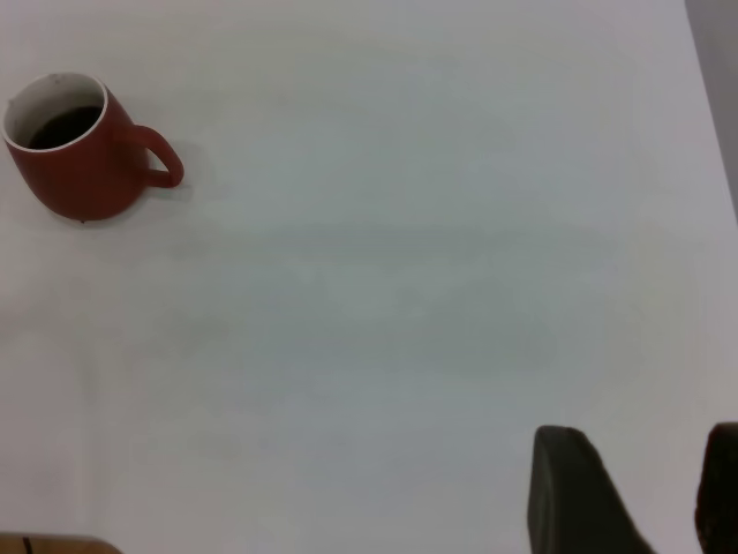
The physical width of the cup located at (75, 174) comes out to 0.091 meters.
